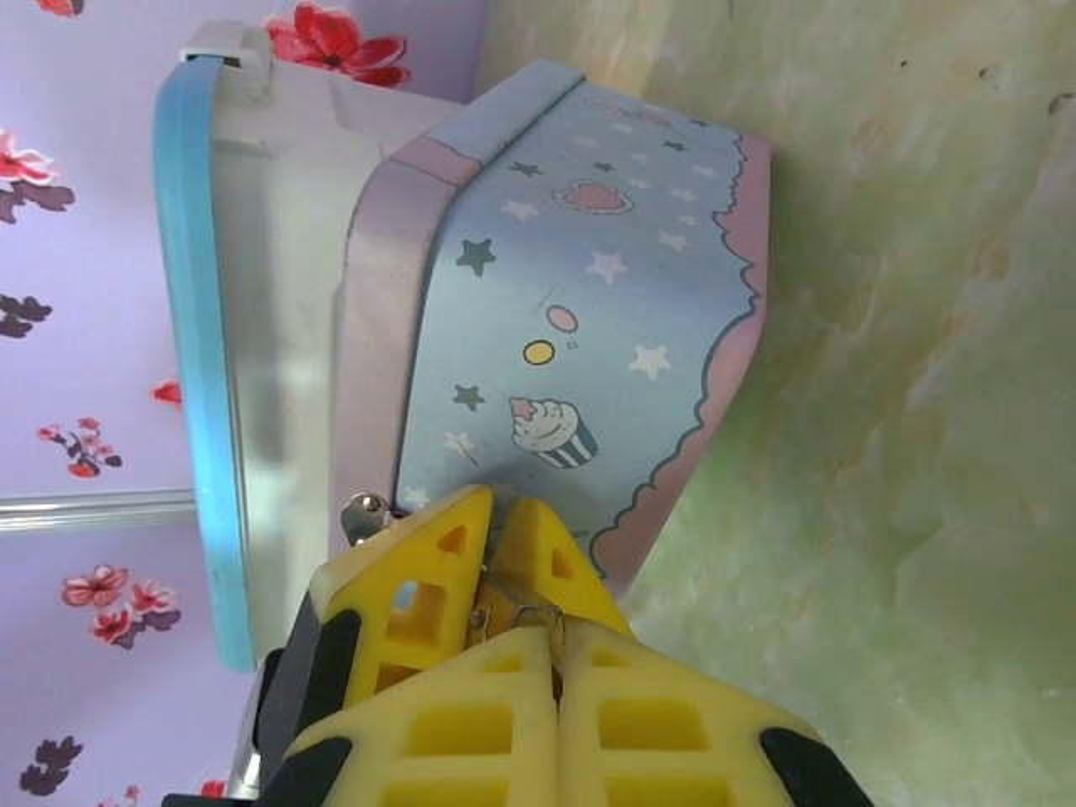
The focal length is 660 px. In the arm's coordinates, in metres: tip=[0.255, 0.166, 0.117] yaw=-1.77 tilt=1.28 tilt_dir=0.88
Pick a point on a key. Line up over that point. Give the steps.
Key: pixel (535, 612)
Spot straight below the gripper: (1066, 586)
Offset right in the picture: about -0.011 m
Offset up in the picture: about 0.004 m
Picture right, in the arm's axes = (cos(yaw), sin(yaw)) = (cos(-1.77), sin(-1.77)) = (-0.198, -0.980)
Picture up, in the arm's axes = (-sin(yaw), cos(yaw)) = (0.980, -0.198)
Move = offset right * picture right + offset up * picture up = -0.011 * (-0.198, -0.980) + 0.004 * (0.980, -0.198) = (0.006, 0.010) m
Goal = tip + move = (0.255, 0.166) + (0.006, 0.010) = (0.261, 0.176) m
Length of the move = sqrt(0.006^2 + 0.010^2) = 0.012 m
Lined up before moving (within 0.02 m)? 0.012 < 0.02, so yes
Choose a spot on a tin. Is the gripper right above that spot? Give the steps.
Tin: pixel (589, 320)
Spot straight below the gripper: (1066, 586)
Offset right in the picture: about -0.020 m
Offset up in the picture: about 0.052 m
Picture right, in the arm's axes = (cos(yaw), sin(yaw)) = (cos(-1.77), sin(-1.77)) = (-0.198, -0.980)
Picture up, in the arm's axes = (-sin(yaw), cos(yaw)) = (0.980, -0.198)
Move = offset right * picture right + offset up * picture up = -0.020 * (-0.198, -0.980) + 0.052 * (0.980, -0.198) = (0.055, 0.009) m
Goal = tip + move = (0.255, 0.166) + (0.055, 0.009) = (0.310, 0.175) m
Length of the move = sqrt(0.055^2 + 0.009^2) = 0.056 m
Lined up (within 0.02 m)? 0.056 >= 0.02, so no
